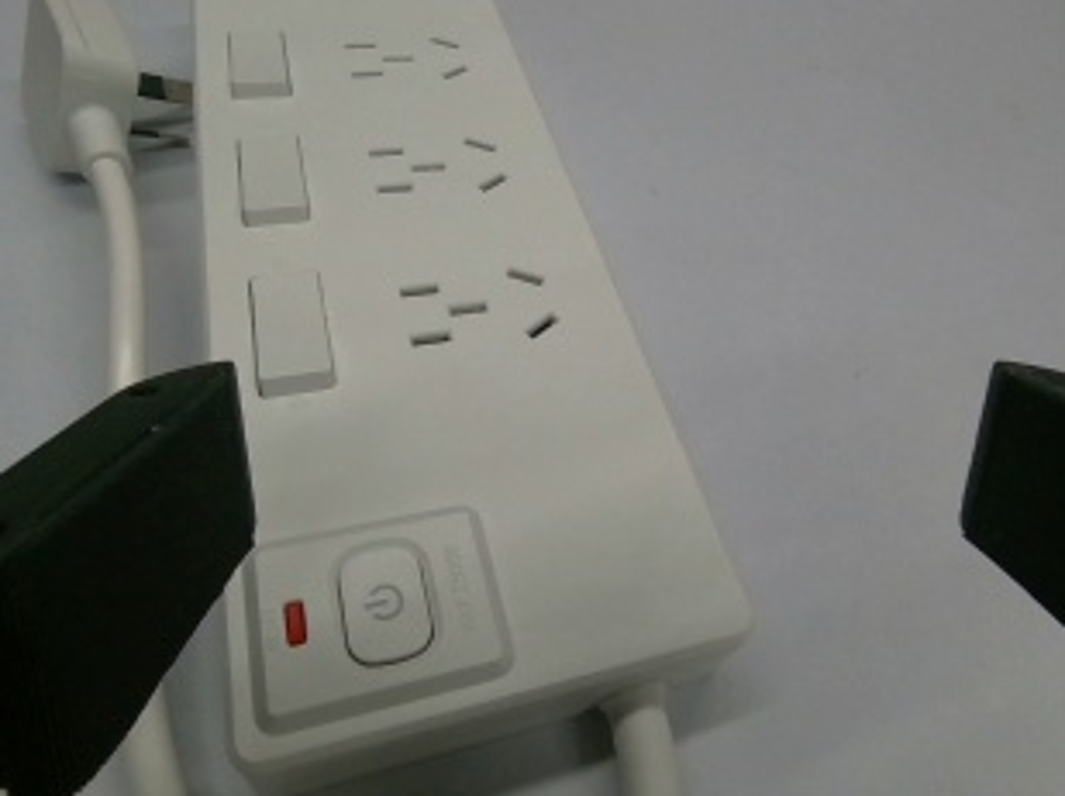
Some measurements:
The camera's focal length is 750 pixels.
The real-world distance between the white plug located at 67,74 and the power strip located at 467,366 is approximately 11.5 cm.
From one end to the other, the round white power button located at 384,601 is roughly 1.9 cm.
In the depth comparison of the white plug located at 67,74 and the round white power button located at 384,601, the closer one is the round white power button.
The round white power button located at 384,601 measures 1.3 cm across.
The camera sees the small red light located at 291,625 at a depth of 11.2 cm.
From the viewpoint of this photo, the power strip located at 467,366 is 14.7 cm away.
